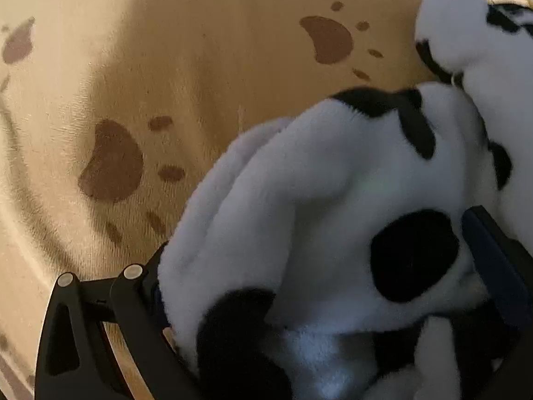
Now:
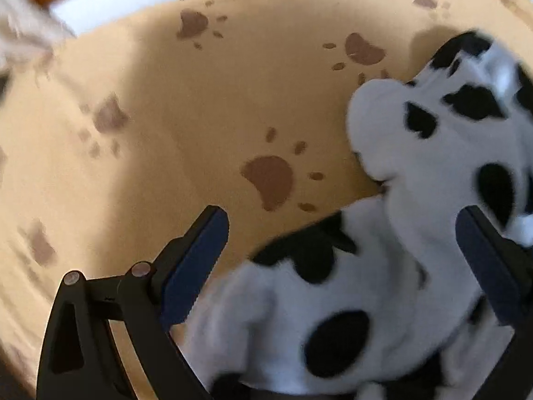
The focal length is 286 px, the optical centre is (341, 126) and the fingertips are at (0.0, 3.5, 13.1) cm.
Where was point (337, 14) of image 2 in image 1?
out of view
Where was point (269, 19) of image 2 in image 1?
out of view
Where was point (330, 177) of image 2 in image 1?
[388, 60]
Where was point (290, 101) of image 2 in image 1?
out of view
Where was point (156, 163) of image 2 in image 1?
out of view
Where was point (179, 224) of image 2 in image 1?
[213, 46]
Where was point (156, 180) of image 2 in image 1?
out of view
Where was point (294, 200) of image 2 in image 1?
[349, 65]
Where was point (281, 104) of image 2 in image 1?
out of view
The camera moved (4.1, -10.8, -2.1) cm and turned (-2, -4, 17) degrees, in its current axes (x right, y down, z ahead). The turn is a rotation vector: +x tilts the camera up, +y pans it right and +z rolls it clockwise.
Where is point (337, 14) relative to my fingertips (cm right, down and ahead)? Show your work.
Same point in image 1: out of view, so can't triangulate
Estimated depth ≈ 31.5 cm
Right of the camera ≈ -0.5 cm
Down from the camera ≈ -13.0 cm
Offset = (right, down, depth) − fingertips = (-0.5, -13.0, 31.5) − (0.0, 3.5, 13.1) = (-0.5, -16.5, 18.4) cm
Between the fingers? no
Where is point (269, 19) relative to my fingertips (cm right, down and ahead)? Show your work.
Same point in image 1: out of view, so can't triangulate
Estimated depth ≈ 29.3 cm
Right of the camera ≈ -7.9 cm
Down from the camera ≈ -11.8 cm
Offset = (right, down, depth) − fingertips = (-7.9, -11.8, 29.3) − (0.0, 3.5, 13.1) = (-7.9, -15.3, 16.2) cm
Between the fingers? no
